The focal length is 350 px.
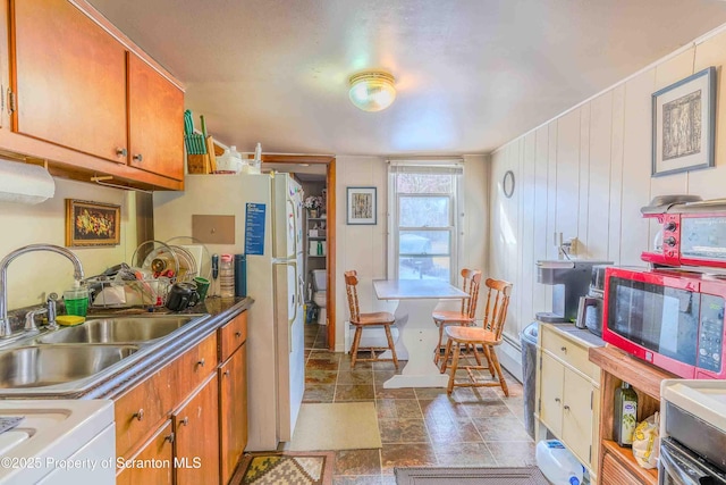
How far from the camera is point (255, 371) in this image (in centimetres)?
206

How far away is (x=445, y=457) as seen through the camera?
205 centimetres

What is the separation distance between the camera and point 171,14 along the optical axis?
4.28 feet

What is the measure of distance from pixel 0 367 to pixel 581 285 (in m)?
2.57

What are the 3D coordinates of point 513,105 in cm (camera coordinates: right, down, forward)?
(99, -90, 228)

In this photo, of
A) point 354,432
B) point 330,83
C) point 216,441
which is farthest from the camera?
point 354,432

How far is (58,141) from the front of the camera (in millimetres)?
1146

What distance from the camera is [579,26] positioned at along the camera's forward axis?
137 cm

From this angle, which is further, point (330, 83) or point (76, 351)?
point (330, 83)

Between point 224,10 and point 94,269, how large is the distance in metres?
1.42

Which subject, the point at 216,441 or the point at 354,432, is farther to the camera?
the point at 354,432

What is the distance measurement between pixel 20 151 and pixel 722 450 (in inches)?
77.5

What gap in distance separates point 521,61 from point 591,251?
126 cm

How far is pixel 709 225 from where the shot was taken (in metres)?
1.16

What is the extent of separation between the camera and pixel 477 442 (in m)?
2.19

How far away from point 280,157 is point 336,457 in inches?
110

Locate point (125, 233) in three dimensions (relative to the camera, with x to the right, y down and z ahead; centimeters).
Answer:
(-139, -5, 203)

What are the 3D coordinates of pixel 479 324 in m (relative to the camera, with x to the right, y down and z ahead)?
(1.29, 0.90, 3.84)

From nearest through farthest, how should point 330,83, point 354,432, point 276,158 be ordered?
point 330,83, point 354,432, point 276,158

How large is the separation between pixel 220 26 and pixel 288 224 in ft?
3.47

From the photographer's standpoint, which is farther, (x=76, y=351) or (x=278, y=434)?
(x=278, y=434)

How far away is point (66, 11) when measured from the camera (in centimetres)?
116

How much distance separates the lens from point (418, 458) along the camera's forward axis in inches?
80.2
